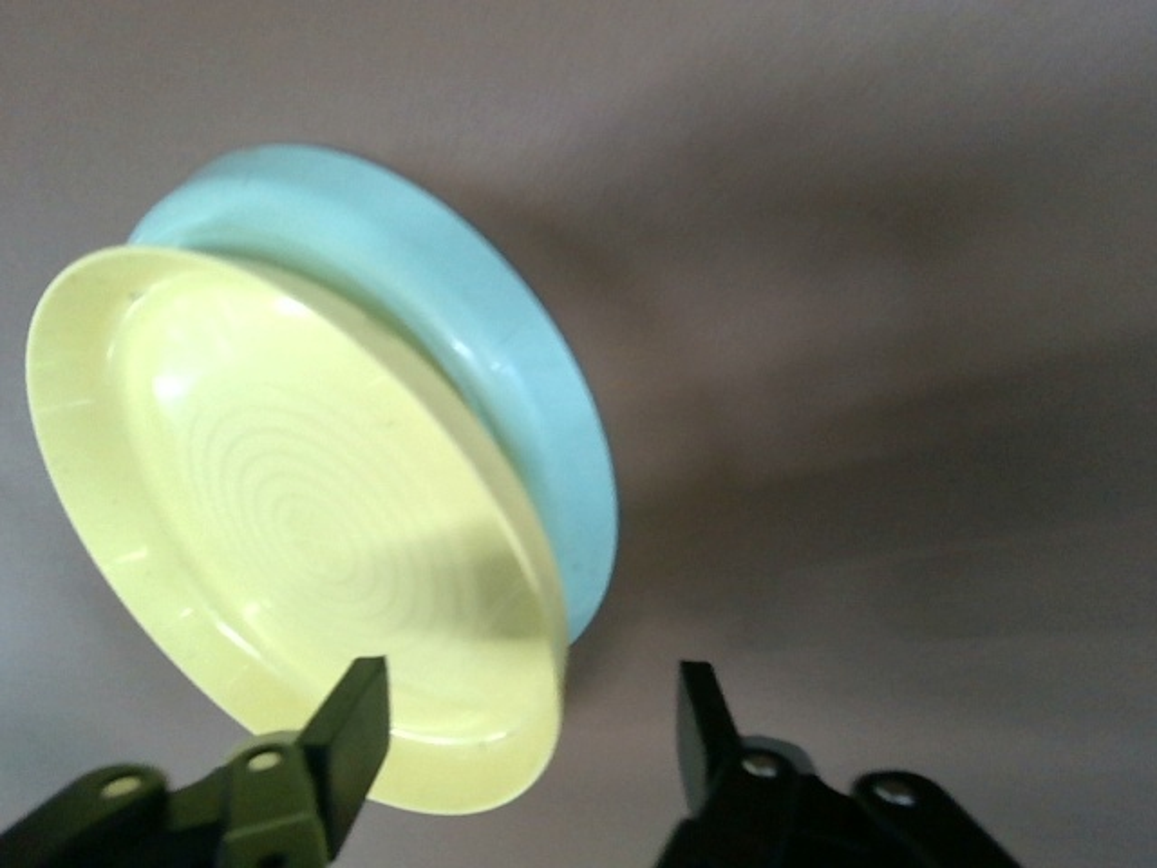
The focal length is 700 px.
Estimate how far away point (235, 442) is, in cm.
21.4
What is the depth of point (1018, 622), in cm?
15.3
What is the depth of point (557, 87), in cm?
14.8
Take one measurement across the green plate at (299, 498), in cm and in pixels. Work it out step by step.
Real size: about 18.1 cm
Edge pixels: (88, 256), (528, 784)
Apparent size = sqrt((528 - 88)^2 + (784 - 256)^2) = 687 px
